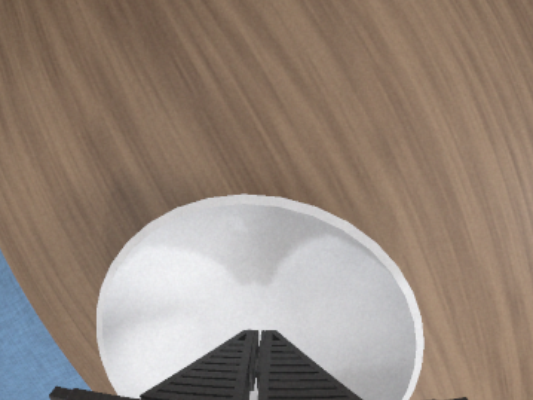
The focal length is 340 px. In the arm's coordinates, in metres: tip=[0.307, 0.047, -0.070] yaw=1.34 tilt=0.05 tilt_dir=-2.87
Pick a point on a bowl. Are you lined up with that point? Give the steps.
Bowl: pixel (259, 286)
Spot straight below the gripper: (264, 317)
Offset right in the picture: about -0.002 m
Offset up in the picture: about 0.015 m
Picture right, in the arm's axes = (cos(yaw), sin(yaw)) = (cos(1.34), sin(1.34)) = (0.229, 0.973)
Picture up, in the arm's axes = (-sin(yaw), cos(yaw)) = (-0.973, 0.229)
Move = offset right * picture right + offset up * picture up = -0.002 * (0.229, 0.973) + 0.015 * (-0.973, 0.229) = (-0.015, 0.001) m
Goal = tip + move = (0.307, 0.047) + (-0.015, 0.001) = (0.292, 0.048) m
Distance to move = sqrt((-0.015)^2 + 0.001^2) = 0.015 m
Lined up (within 0.02 m)? 0.015 < 0.02, so yes
